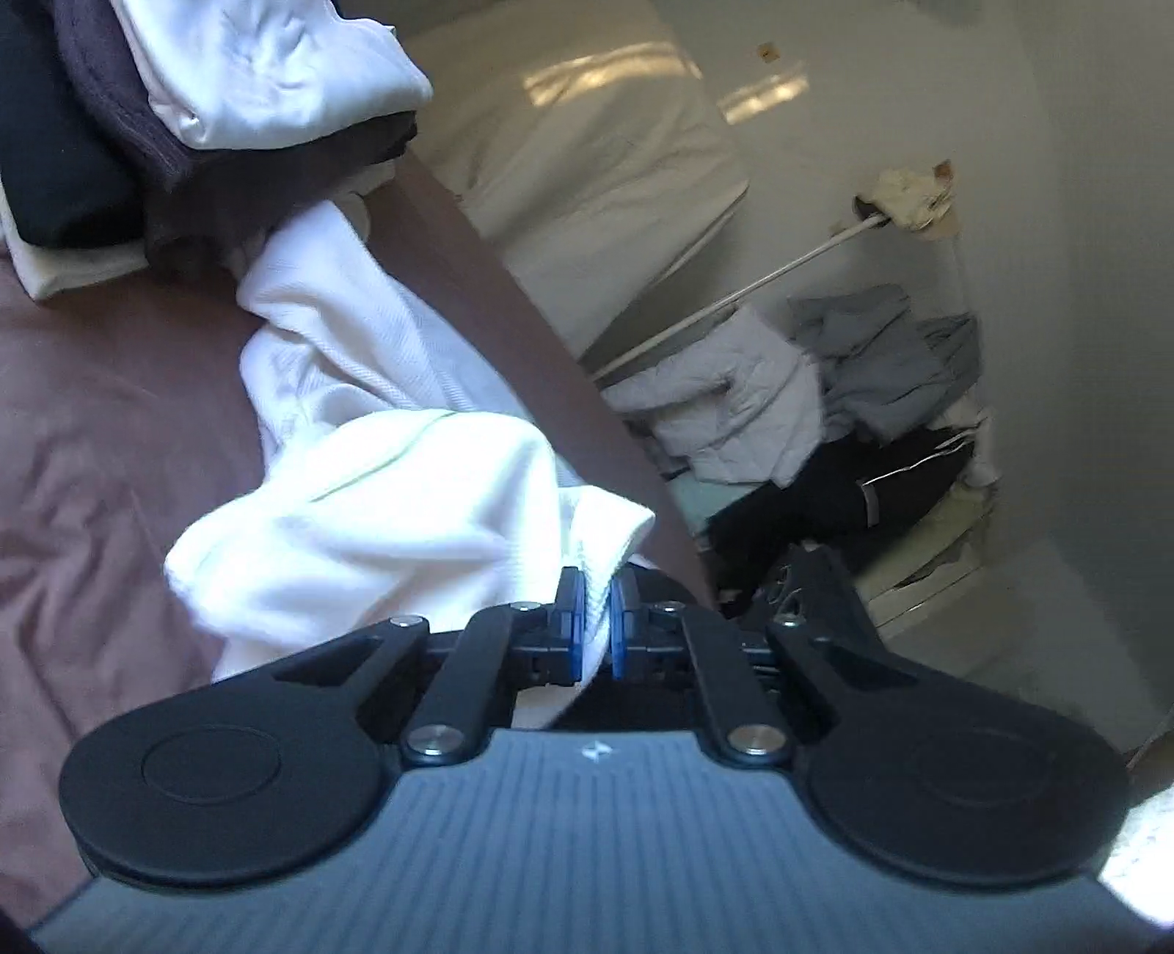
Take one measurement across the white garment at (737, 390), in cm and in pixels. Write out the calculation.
Real span: about 44.0 cm
Edge pixels: (678, 456), (785, 339)
Span in the image = sqrt((785 - 678)^2 + (456 - 339)^2) = 159 px
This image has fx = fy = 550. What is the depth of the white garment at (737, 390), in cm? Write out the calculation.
Distance = focal length * real span / span in the image = 550 * 44.0 / 159 = 152.2 cm
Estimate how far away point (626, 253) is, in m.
1.086
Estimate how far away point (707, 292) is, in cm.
140.6
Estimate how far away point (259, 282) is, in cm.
27.8
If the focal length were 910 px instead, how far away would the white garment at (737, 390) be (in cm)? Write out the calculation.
Distance = focal length * real span / span in the image = 910 * 44.0 / 159 = 251.8 cm
